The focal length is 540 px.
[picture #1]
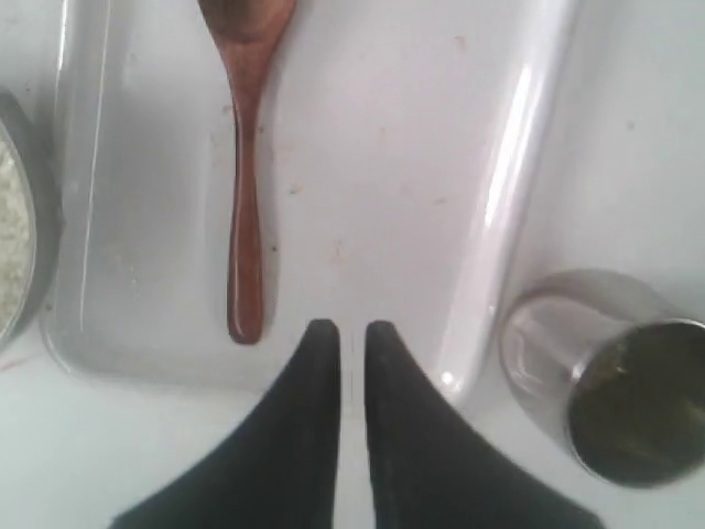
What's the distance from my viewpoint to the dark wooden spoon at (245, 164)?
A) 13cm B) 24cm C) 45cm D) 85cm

B) 24cm

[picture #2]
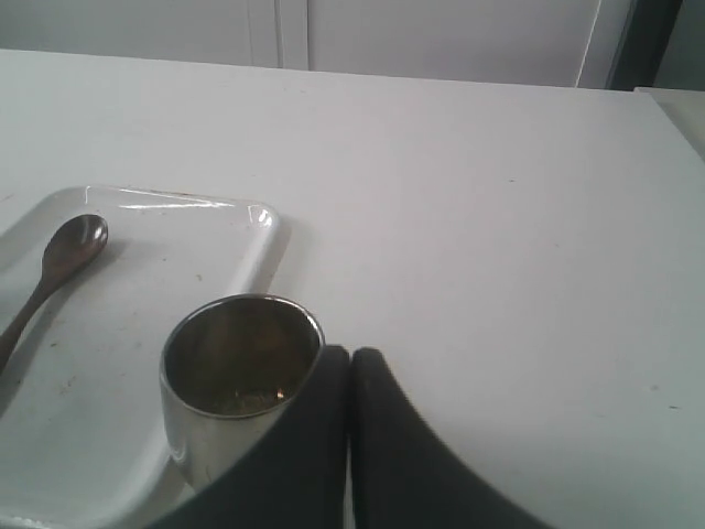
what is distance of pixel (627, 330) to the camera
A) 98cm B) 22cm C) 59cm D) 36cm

D) 36cm

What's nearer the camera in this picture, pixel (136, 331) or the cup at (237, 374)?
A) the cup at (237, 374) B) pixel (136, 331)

A) the cup at (237, 374)

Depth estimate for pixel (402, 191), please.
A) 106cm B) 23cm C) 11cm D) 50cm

D) 50cm

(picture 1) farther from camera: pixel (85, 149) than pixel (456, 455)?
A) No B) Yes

B) Yes

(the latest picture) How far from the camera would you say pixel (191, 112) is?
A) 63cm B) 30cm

A) 63cm

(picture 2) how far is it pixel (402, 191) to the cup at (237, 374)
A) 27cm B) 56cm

A) 27cm

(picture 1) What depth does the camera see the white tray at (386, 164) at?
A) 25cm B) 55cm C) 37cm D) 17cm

A) 25cm

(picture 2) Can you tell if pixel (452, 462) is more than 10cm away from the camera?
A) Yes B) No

B) No

